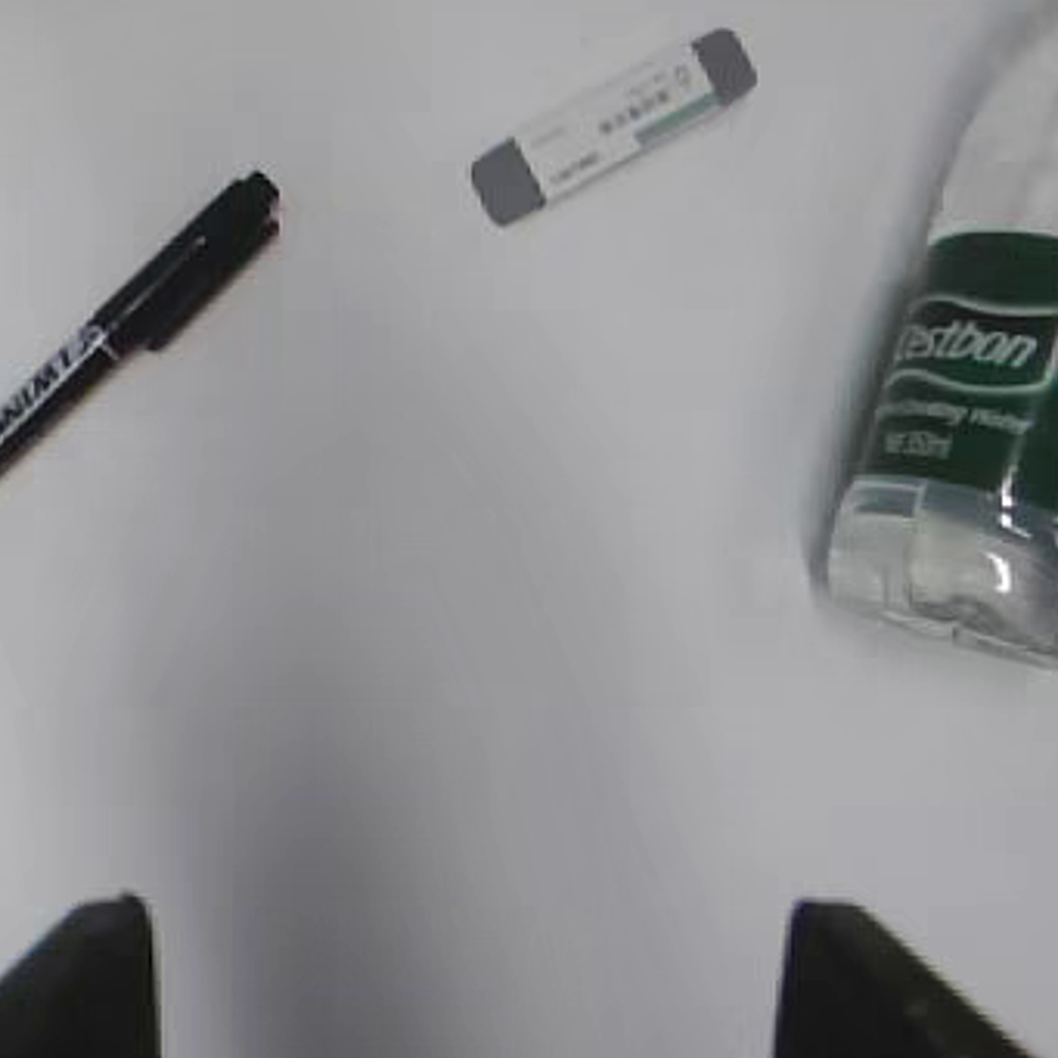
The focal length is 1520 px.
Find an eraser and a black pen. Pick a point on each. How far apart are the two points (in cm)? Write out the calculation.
Eraser: at (615, 128), depth ≈ 33.5 cm
Black pen: at (29, 417), depth ≈ 32.1 cm
Difference in the image plane ≈ 14.1 cm
Depth difference = 33.5 - 32.1 = 1.4 cm
Straight-line distance = √(difference in the image plane² + depth difference²) = √(14.1² + 1.4²) = 14.2 cm
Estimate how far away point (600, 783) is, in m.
0.351
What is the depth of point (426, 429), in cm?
34.2
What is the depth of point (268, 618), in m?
0.338
